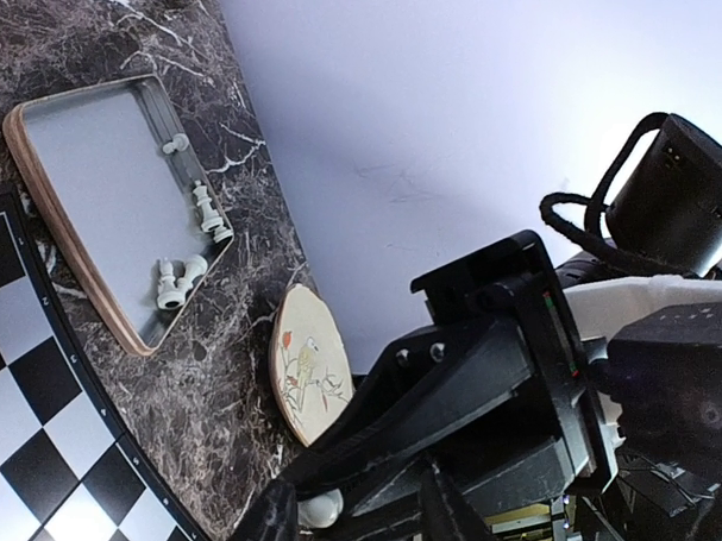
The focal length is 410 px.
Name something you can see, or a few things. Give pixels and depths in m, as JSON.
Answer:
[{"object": "tray", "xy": [93, 193], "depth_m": 0.219}]

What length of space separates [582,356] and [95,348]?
0.24 m

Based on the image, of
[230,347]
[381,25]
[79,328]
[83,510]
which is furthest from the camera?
[381,25]

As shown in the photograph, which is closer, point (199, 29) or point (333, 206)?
point (199, 29)

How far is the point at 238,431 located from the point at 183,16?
1.438ft

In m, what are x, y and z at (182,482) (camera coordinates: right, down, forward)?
(-0.116, 0.138, 0.225)

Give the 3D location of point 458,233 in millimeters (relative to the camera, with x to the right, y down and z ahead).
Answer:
(147, -56, 602)

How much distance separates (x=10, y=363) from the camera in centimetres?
12.7

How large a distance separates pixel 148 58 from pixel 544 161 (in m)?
0.53

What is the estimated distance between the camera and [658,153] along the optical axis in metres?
0.13

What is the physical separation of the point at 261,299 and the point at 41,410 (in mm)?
280

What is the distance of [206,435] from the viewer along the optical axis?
0.872 feet

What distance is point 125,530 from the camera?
0.502 ft

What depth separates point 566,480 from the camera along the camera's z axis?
0.342 feet

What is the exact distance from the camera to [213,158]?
385mm

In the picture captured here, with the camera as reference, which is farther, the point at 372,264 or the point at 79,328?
the point at 372,264

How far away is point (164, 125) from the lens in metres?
0.31

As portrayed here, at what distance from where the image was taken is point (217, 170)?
38.5 cm
